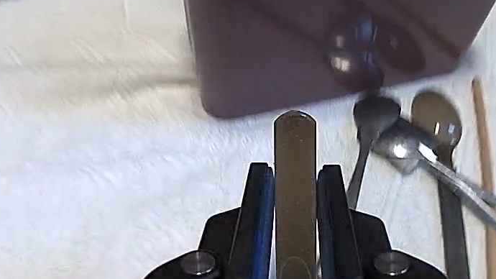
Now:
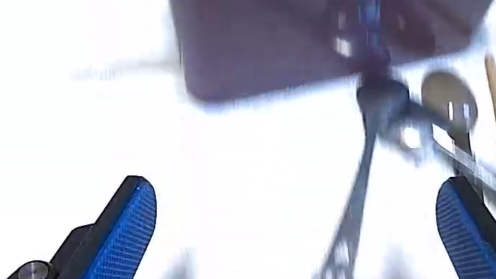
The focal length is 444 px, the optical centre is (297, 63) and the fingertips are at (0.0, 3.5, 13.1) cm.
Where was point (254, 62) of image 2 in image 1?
[262, 82]
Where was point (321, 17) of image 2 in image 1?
[321, 37]
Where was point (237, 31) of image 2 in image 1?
[247, 54]
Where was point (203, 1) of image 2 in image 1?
[218, 32]
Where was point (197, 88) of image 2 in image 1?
[211, 107]
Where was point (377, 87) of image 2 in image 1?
[371, 104]
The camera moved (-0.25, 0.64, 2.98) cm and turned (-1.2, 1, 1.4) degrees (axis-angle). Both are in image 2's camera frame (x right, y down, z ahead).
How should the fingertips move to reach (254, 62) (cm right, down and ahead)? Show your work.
In image 1: (262, 82)
Lens distortion: too large to triangulate
Depth by eye ≈ 21.1 cm
Right of the camera = (x - centre x) × depth / focal length = (254 - 297) × 21.1 / 444 = -2.0 cm
Down from the camera = (y - centre y) × depth / focal length = (62 - 63) × 21.1 / 444 = 0.0 cm
Offset = (right, down, depth) - fingertips = (-2.0, 0.0, 21.1) - (0.0, 3.5, 13.1) = (-2.0, -3.5, 8.0) cm
Between the fingers? no
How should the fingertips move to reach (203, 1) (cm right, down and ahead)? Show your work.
In image 1: (218, 32)
Lens distortion: small
Corrected for the turn = (218, 32) rotated by (1.2, -1, -1.4) degrees = (209, 25)
Shift in y = 25 - 1 = 24 px
Pixels from centre = 25 - 63 = -38 px
Depth = (focal length × move down - pixels from centre × move ahead) / shift = (444 × 0.64 - (-38) × 2.98) / 24 = (284.16 - (-113.24)) / 24 = 397.4 / 24 = 16.6 cm
Right of the camera = (x - centre x) × depth / focal length = (203 - 297) × 16.6 / 444 = -3.5 cm
Down from the camera = (y - centre y) × depth / focal length = (1 - 63) × 16.6 / 444 = -2.3 cm
Offset = (right, down, depth) - fingertips = (-3.5, -2.3, 16.6) - (0.0, 3.5, 13.1) = (-3.5, -5.8, 3.5) cm
Between the fingers? no
